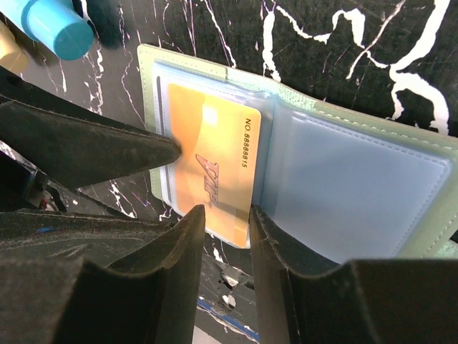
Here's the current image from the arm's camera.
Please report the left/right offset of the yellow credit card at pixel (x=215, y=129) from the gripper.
0.5 cm left.
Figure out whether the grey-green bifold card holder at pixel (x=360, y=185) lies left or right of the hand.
Right.
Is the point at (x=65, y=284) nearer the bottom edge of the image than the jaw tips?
Yes.
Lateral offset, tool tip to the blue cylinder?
9.2 cm left.
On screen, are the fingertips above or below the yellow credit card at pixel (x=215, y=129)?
Below.
